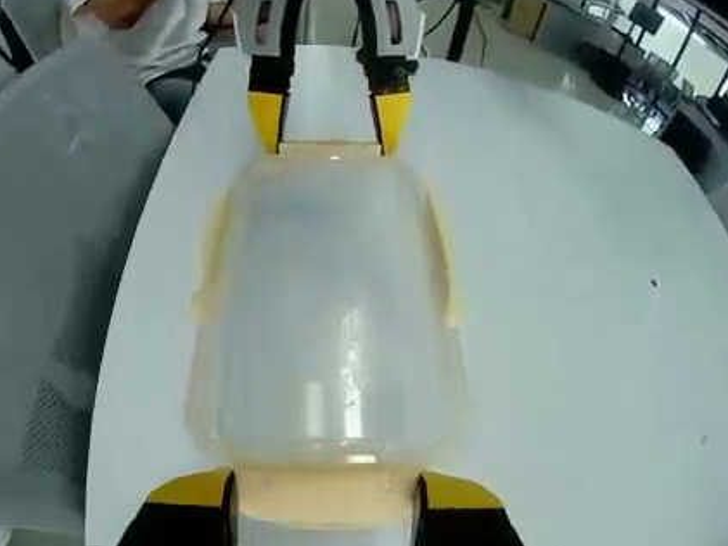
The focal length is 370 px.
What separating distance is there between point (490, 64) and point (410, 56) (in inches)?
123.67

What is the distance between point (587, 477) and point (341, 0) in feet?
9.607

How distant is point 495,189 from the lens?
39.0 centimetres

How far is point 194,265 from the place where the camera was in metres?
0.269

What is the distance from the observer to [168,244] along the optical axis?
276 millimetres

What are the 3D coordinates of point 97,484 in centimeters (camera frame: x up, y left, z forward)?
(-13.8, 17.0, 16.0)

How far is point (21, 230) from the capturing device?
6.95 inches

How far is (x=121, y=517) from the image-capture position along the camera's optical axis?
0.154 metres

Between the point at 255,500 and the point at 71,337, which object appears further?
the point at 71,337

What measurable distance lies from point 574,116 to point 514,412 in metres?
0.635

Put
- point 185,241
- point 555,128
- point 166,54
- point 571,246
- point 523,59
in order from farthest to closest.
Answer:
1. point 523,59
2. point 166,54
3. point 555,128
4. point 571,246
5. point 185,241

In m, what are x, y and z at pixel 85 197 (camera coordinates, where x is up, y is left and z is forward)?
(0.072, 0.242, 0.249)

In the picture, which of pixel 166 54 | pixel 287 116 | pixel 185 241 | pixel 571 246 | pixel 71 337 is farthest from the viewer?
pixel 166 54

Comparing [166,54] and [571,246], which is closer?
[571,246]

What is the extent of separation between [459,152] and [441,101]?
0.132 m

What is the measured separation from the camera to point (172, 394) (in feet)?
0.689

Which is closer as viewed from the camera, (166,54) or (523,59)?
(166,54)

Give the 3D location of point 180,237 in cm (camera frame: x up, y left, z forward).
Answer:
(3.2, 15.5, 28.2)

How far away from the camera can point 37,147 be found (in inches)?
7.66

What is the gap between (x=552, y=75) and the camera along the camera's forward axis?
2971mm

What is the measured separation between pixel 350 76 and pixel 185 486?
0.544m

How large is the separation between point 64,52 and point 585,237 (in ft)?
1.968

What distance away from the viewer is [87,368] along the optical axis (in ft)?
0.712
